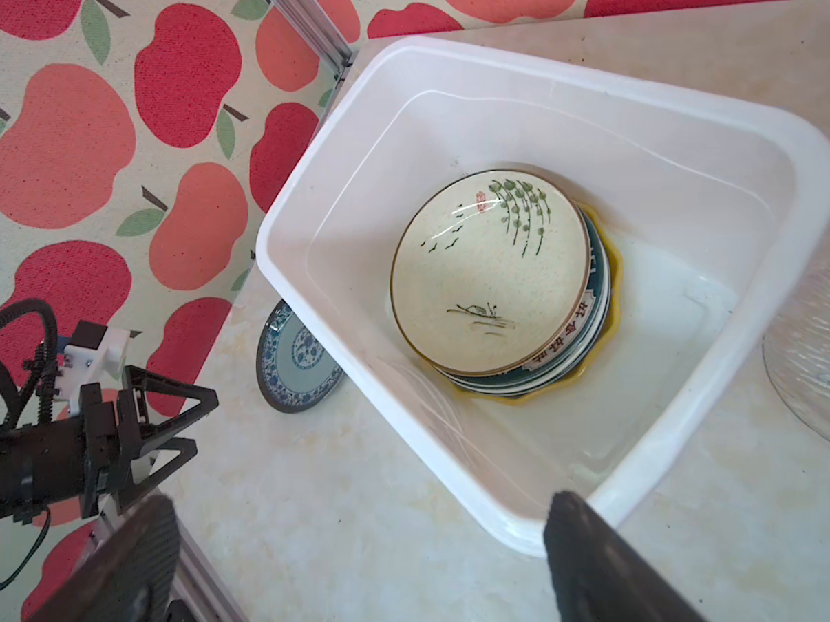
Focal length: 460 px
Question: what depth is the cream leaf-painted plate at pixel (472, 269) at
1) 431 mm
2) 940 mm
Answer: 1

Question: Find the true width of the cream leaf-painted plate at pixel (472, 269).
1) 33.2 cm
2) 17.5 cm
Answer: 2

